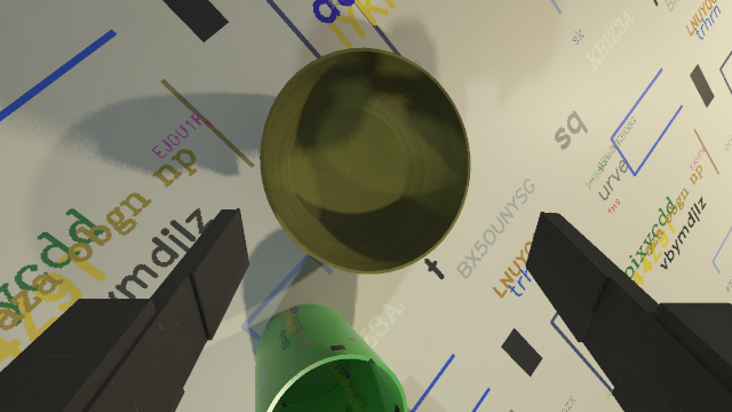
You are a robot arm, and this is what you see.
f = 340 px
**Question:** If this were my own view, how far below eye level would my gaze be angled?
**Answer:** 70°

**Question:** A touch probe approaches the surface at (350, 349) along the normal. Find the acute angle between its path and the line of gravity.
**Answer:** 89°

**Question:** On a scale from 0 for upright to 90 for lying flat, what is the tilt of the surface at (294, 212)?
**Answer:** 34°

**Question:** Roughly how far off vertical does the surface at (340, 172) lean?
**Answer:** 90°

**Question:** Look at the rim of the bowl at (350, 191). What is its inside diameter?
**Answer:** 0.096 m

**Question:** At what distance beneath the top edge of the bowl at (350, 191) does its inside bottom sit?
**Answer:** 0.037 m

